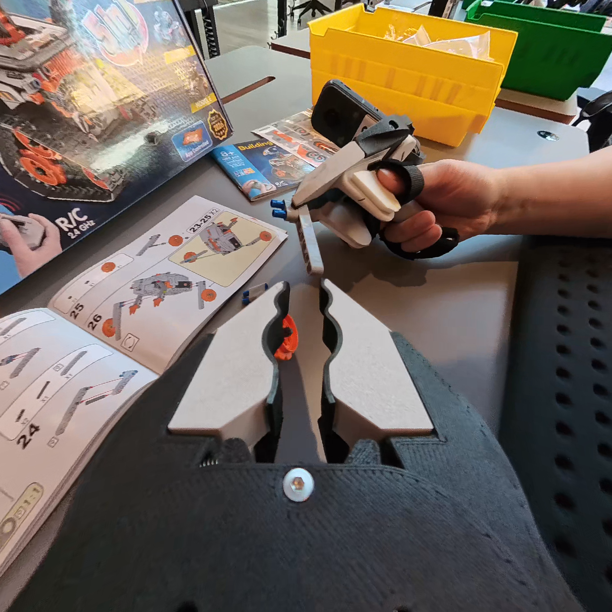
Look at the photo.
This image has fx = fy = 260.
Which is the closer of the two, the point at <449, 6> or the point at <108, 448>?
point at <108, 448>

Estimate depth: the point at <511, 214>. Report lengths in meters. Number only.
0.234

Is it the point at <38, 492> or the point at <48, 59> that's closer to the camera?
point at <38, 492>

i need the depth for the point at <254, 434>
Report lengths in meters. Number only.
0.072

How far into the scene is the point at <363, 554>, counting from the camera in meters? Number only.
0.042

how far away is the point at <449, 6> from the point at <108, 448>
Report lengths in meters. Number only.
1.428

